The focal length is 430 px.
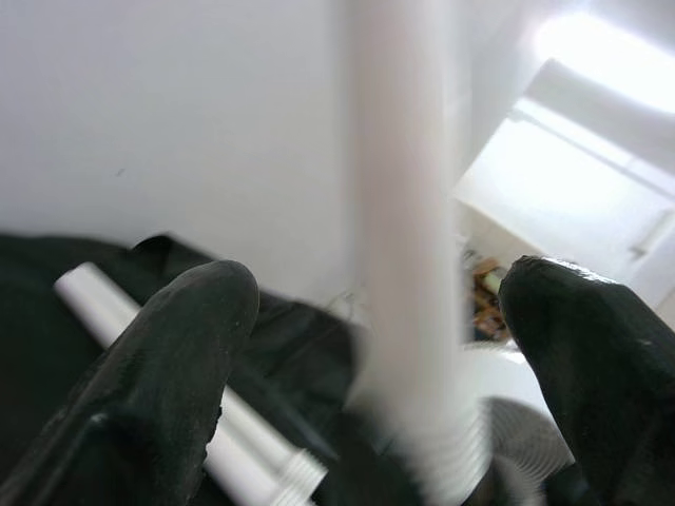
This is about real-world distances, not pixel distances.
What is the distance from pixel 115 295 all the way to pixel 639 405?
0.532 m

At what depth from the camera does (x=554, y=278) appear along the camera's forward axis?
0.084 meters

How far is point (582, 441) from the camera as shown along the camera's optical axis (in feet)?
0.239

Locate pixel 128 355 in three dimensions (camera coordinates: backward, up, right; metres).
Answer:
(-0.063, -0.016, -0.031)

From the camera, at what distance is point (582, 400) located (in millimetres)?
72

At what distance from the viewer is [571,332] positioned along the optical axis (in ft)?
0.247

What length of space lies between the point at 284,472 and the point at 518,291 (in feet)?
1.212

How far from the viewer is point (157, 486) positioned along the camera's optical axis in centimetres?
6.2

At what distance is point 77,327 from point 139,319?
0.449 meters

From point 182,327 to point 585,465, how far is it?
71mm

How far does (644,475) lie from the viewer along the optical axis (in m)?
0.062

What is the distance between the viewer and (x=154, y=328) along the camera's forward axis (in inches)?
2.68

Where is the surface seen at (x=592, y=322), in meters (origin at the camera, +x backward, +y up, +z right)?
(-0.071, -0.012, 0.041)

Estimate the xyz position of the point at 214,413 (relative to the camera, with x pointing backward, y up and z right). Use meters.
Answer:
(-0.084, -0.032, -0.025)

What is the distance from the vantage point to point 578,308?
2.94 inches

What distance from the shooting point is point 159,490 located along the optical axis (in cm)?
6.3

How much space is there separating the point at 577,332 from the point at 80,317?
50.2cm
